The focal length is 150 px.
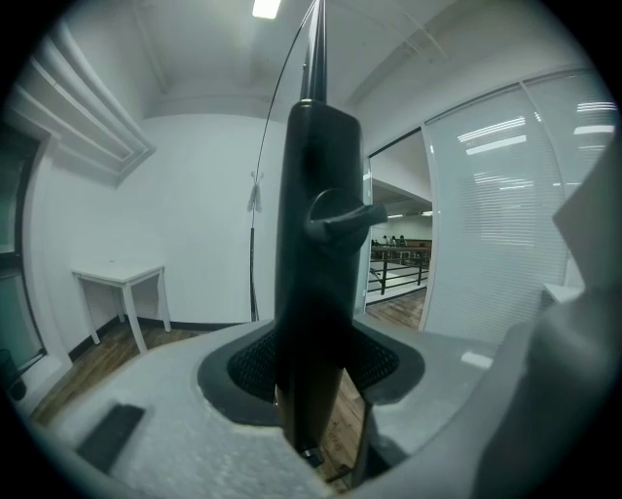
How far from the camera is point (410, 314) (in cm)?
194.5

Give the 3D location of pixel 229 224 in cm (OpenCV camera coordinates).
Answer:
(-84.0, -25.4, 138.5)

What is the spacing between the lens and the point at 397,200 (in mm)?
3562

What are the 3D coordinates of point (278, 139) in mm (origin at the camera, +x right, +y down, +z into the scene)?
(-378, -1286, 1464)

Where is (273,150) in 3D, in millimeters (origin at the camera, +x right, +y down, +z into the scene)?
(-433, -1126, 1456)

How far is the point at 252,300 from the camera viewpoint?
150.5cm

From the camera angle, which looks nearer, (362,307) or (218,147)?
(218,147)

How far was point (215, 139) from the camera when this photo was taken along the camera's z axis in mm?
1228

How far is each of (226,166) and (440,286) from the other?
2.42 metres

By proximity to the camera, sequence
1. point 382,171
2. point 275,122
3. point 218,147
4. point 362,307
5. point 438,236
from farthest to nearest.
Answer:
point 382,171 → point 362,307 → point 275,122 → point 218,147 → point 438,236

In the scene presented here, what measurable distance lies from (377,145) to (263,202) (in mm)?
1736

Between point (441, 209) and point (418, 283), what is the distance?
9.116 feet

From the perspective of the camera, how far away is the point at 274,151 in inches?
57.53

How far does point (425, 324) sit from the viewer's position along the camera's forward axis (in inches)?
44.89

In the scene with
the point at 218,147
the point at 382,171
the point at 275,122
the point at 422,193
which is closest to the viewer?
the point at 218,147

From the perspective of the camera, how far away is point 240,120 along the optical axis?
1290mm

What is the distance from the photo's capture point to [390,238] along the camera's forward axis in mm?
3490

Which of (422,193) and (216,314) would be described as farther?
(422,193)

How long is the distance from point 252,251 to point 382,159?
263.7 cm

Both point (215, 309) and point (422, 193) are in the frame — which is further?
point (422, 193)

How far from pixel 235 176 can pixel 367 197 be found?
1681mm

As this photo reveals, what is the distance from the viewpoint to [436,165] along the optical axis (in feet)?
3.40

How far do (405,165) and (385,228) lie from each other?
5.038 ft
